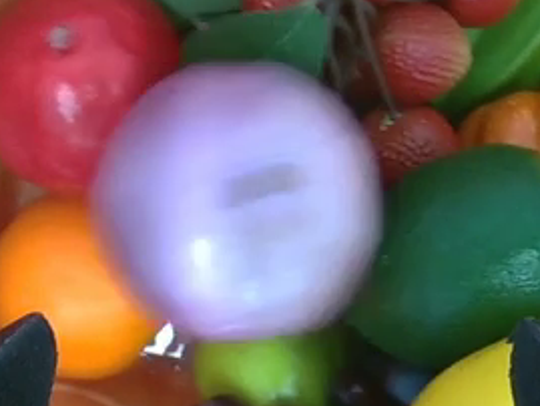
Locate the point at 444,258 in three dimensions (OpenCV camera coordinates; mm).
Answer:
(50, 16, 221)

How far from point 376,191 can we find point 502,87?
9.6 cm

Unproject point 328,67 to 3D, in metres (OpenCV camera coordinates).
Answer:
(0.018, -0.042, 0.244)

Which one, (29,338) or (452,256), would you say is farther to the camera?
(452,256)

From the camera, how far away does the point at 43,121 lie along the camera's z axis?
248 mm

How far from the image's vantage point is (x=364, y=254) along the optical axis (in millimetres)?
221

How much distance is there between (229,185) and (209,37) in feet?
0.216

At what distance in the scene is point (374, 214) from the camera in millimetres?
226

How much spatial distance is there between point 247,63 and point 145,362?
156 millimetres

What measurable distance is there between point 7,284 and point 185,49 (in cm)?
10.6

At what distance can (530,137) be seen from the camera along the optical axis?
27.5 centimetres

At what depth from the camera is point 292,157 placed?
0.208m

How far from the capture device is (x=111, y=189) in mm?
219

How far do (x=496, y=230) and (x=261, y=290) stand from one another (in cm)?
6.9

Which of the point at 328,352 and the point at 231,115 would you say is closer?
the point at 231,115

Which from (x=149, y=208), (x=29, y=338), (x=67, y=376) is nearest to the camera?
(x=29, y=338)

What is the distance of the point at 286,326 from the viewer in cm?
21.7

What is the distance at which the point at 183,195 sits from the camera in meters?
0.203

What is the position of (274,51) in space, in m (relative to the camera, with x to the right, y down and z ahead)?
(0.001, -0.045, 0.233)

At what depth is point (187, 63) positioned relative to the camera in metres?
0.255

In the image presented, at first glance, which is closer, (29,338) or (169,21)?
(29,338)

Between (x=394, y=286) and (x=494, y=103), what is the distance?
0.097 metres

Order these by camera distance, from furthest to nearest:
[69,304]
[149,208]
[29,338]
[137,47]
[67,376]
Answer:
1. [67,376]
2. [69,304]
3. [137,47]
4. [149,208]
5. [29,338]
